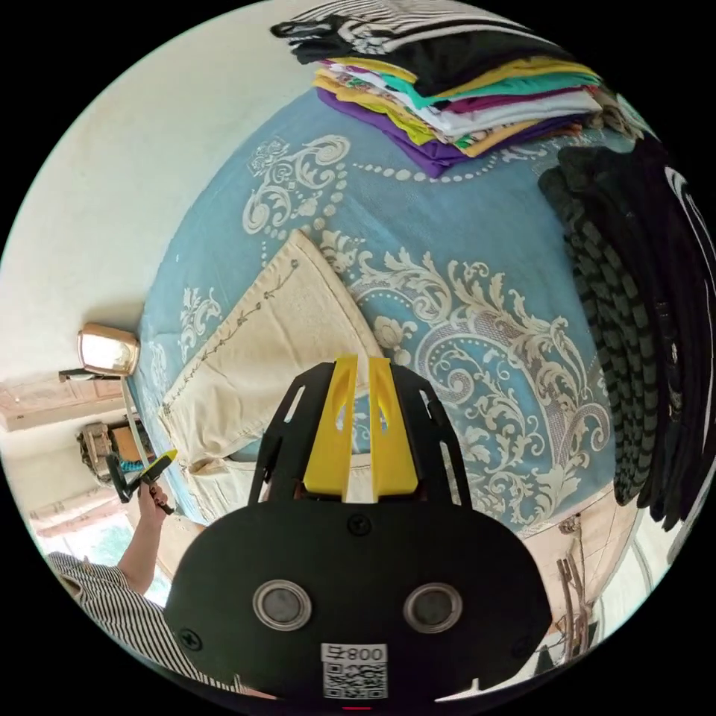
Relative to the camera, point (473, 383) sits at a depth of 0.190 m.
From where the picture was taken, point (186, 315) is about 0.390 m away.
Weighing point (321, 307) against point (454, 217) for camera distance, the nearer is point (454, 217).
The distance from the camera to point (209, 430) is 0.398 m.
From the viewpoint of this photo, point (418, 330) is 0.207 m away.
In camera coordinates, point (271, 259) has a depth of 0.272 m.
